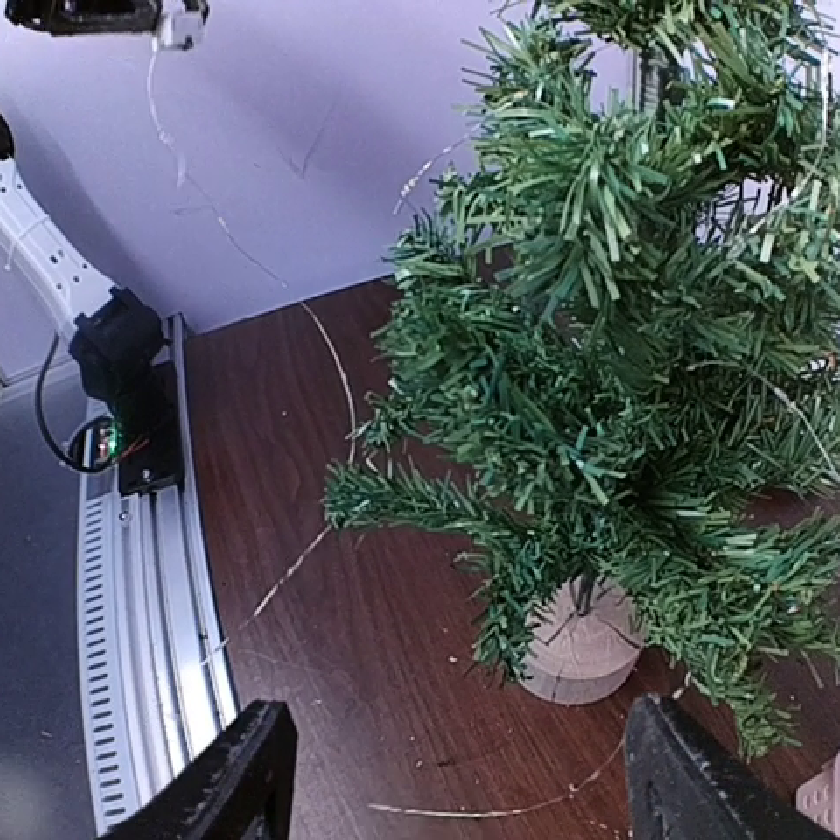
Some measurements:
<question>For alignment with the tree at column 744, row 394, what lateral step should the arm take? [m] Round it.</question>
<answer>Best guess: 0.12 m right.</answer>
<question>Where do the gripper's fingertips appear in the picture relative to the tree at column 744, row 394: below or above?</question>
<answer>The gripper's fingertips appear below the tree at column 744, row 394 in the picture.</answer>
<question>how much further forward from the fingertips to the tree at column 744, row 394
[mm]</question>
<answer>Close to 147 mm.</answer>
